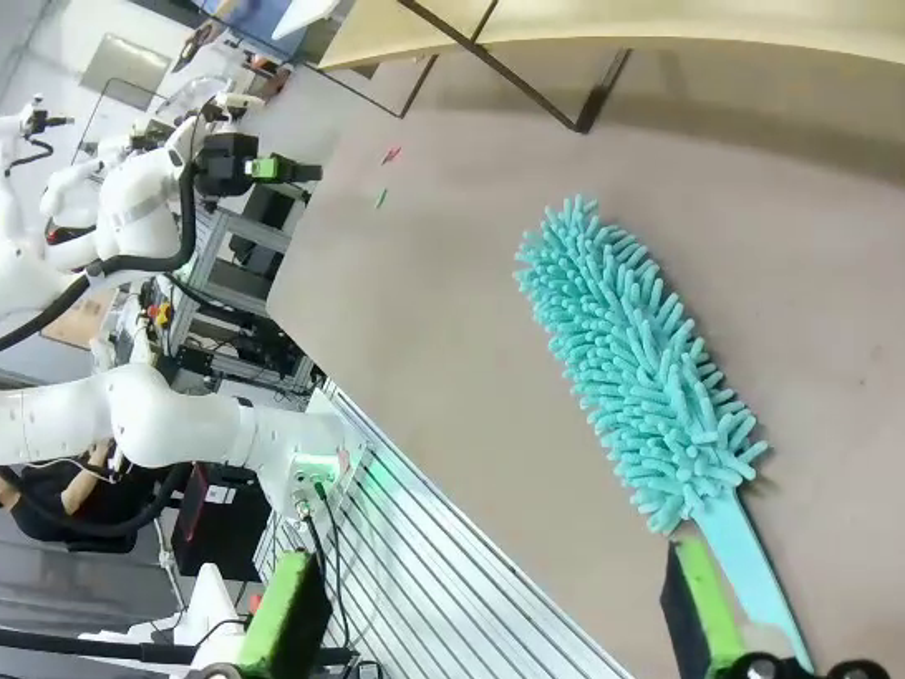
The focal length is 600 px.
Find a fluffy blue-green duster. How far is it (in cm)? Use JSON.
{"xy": [673, 426], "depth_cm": 39.9}
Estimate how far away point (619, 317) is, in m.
0.445
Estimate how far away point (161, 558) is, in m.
4.066
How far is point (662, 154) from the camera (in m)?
0.487
